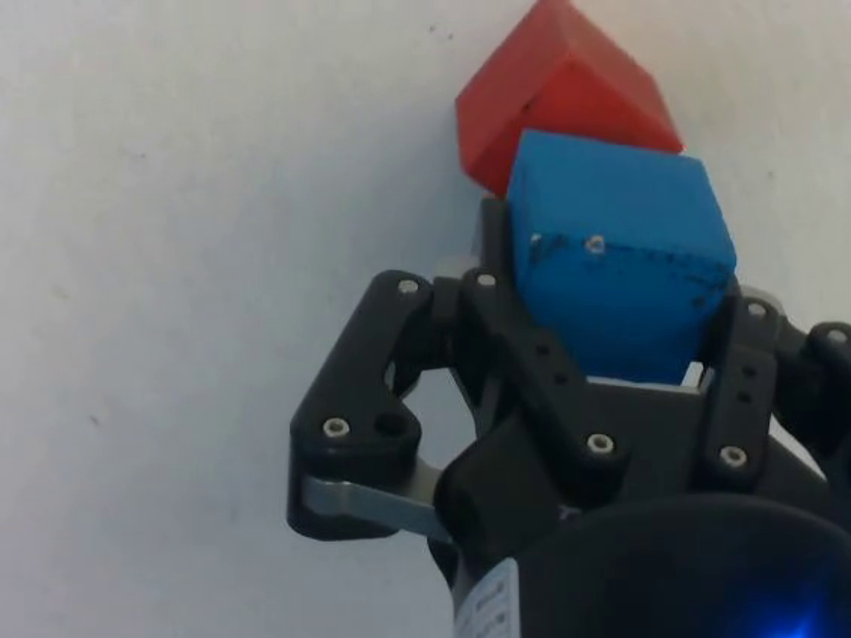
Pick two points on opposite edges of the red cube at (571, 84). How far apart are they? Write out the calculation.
True size ~ 6.4 cm
Endpoints: (456, 112), (644, 68)
Size in pixels = sqrt((644 - 456)**2 + (112 - 68)**2) = 193 px
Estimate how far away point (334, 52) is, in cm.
30.6
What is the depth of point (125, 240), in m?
0.349
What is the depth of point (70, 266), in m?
0.355
